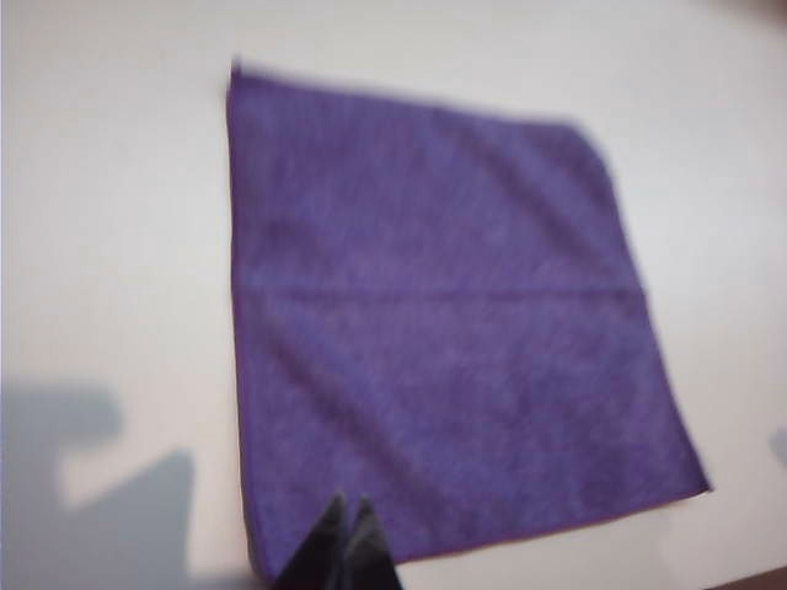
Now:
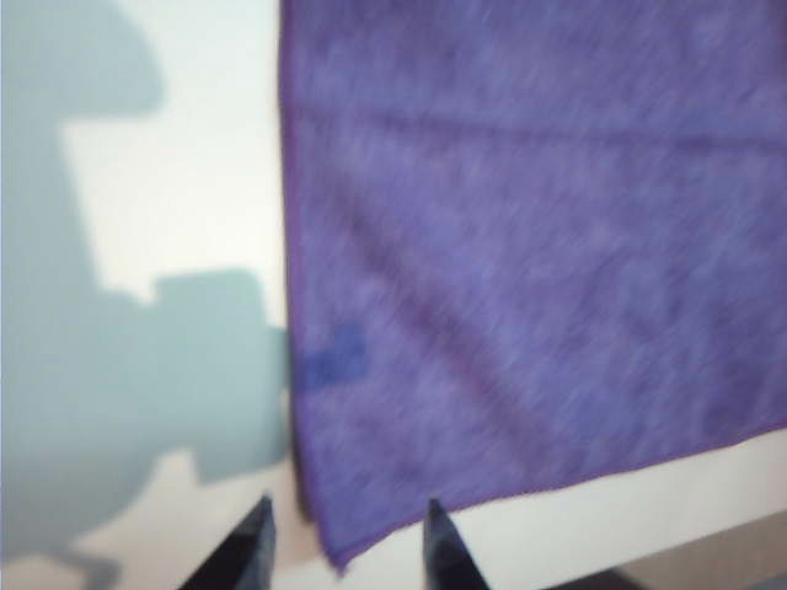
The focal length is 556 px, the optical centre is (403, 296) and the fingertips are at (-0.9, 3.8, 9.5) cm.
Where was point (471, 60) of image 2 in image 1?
[343, 260]
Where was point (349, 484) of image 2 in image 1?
[286, 535]
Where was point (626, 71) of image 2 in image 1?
[445, 259]
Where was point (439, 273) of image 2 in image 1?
[338, 379]
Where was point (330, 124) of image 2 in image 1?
[260, 299]
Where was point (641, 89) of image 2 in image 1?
[458, 267]
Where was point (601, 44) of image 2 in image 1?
[425, 246]
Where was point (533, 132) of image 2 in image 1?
[390, 295]
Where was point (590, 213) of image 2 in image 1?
[441, 342]
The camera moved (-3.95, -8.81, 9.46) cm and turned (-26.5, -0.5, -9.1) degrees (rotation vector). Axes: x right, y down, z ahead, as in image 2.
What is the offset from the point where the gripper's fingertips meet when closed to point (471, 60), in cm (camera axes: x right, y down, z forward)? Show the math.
Same point in image 1: (343, 260)
Lens distortion: small
With the camera's turn undone = (343, 260) rotated by (26.5, 0.5, 9.1) degrees = (369, -37)
Shift in x = 369 - 471 = -102 px
Pixels from centre = 369 - 403 = -34 px
Depth = (focal length · move right - pixels from centre · move ahead) / shift = (556 · (-3.95) - (-34) · 9.46) / (-102) = (-2196.2 - (-321.64)) / (-102) = -1874.56 / (-102) = 18.4 cm
Right of the camera = (x - centre x) · depth / focal length = (471 - 403) · 18.4 / 556 = 2.3 cm
Down from the camera = (y - centre y) · depth / focal length = (60 - 296) · 18.4 / 556 = -7.8 cm
Offset = (right, down, depth) - fingertips = (2.3, -7.8, 18.4) - (-0.9, 3.8, 9.5) = (3.2, -11.6, 8.9) cm
If I closed now, would that point be between the fingertips? no
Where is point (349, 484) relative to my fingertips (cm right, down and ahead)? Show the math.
Same point in image 1: (286, 535)
Lens distortion: small
With the camera's turn undone = (286, 535) rotated by (26.5, 0.5, 9.1) degrees = (286, 246)
Shift in y = 246 - 484 = -238 px
Pixels from centre = 246 - 296 = -50 px
Depth = (focal length · move down - pixels from centre · move ahead) / shift = (556 · (-8.81) - (-50) · 9.46) / (-238) = (-4898.36 - (-473)) / (-238) = -4425.36 / (-238) = 18.6 cm
Right of the camera = (x - centre x) · depth / focal length = (349 - 403) · 18.6 / 556 = -1.8 cm
Down from the camera = (y - centre y) · depth / focal length = (484 - 296) · 18.6 / 556 = 6.3 cm
Offset = (right, down, depth) - fingertips = (-1.8, 6.3, 18.6) - (-0.9, 3.8, 9.5) = (-0.9, 2.5, 9.1) cm
If I closed now, would that point be between the fingertips? no
